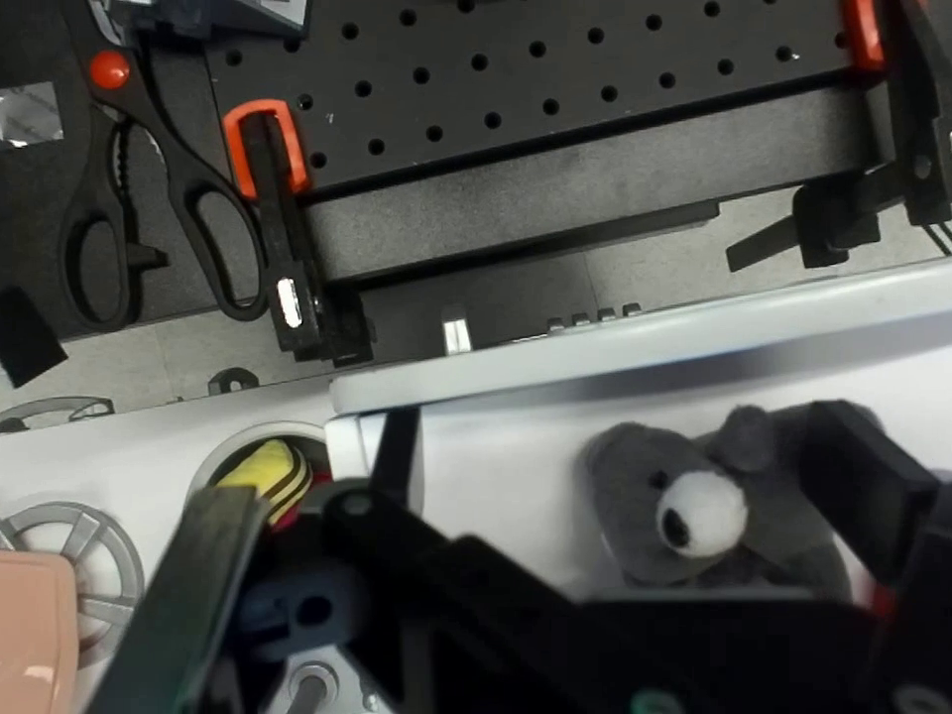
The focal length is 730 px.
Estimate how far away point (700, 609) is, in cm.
9.4
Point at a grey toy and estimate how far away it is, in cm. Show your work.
Location: (710, 522)
Edges: (602, 530), (808, 501)
Size in pixels = √((808 - 602)² + (530 - 501)²) = 208 px
Physical size ≈ 4.6 cm
Depth = focal length · physical size / size in pixels = 730 · 4.6 / 208 = 16.1 cm
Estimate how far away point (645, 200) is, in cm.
31.7
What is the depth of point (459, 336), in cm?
34.6
